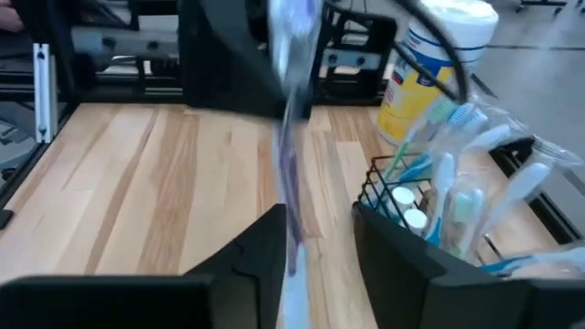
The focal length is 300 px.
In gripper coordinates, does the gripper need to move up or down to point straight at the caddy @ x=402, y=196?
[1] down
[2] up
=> 1
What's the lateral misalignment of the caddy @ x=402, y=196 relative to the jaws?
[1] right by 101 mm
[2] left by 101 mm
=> 1
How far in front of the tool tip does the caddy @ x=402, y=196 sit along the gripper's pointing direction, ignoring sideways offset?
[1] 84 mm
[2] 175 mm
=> 2
